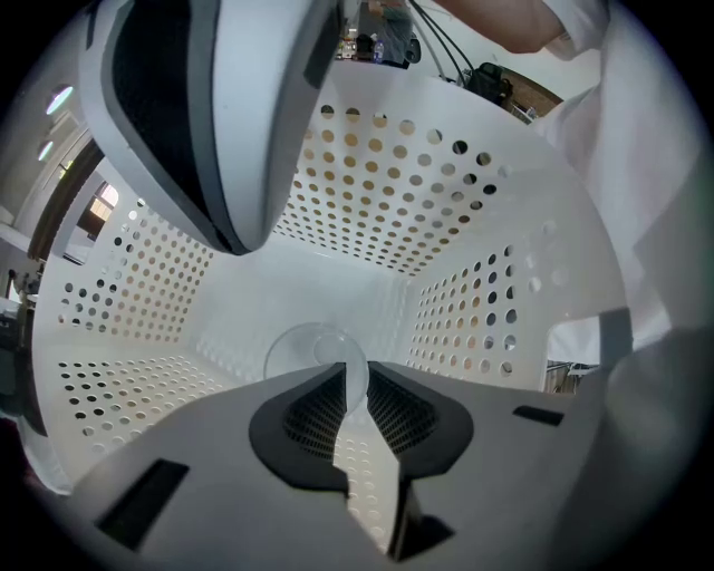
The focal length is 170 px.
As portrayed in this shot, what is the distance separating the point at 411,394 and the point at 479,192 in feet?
0.422

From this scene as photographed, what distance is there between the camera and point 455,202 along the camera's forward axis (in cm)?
10.7

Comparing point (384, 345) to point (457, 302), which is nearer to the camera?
point (457, 302)

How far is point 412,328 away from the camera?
0.219 metres

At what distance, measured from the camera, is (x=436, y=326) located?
16.3cm

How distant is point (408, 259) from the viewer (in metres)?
0.197

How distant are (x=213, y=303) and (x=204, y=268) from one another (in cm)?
5.7

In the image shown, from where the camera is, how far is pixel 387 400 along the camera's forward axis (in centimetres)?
8.3

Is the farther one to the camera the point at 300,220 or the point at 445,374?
the point at 300,220

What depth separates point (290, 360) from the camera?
0.207 metres

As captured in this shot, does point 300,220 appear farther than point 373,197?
Yes

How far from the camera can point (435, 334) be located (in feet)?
0.525

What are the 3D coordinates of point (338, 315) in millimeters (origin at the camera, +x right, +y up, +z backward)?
(-24, -46, -230)

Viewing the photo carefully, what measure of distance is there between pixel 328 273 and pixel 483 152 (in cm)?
21.6

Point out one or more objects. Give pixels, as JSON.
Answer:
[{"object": "clear cup", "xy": [298, 348]}]

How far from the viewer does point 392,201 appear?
0.419 ft

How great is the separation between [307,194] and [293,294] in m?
0.138

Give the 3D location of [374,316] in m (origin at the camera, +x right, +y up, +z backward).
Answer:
(0.025, -0.048, -0.233)
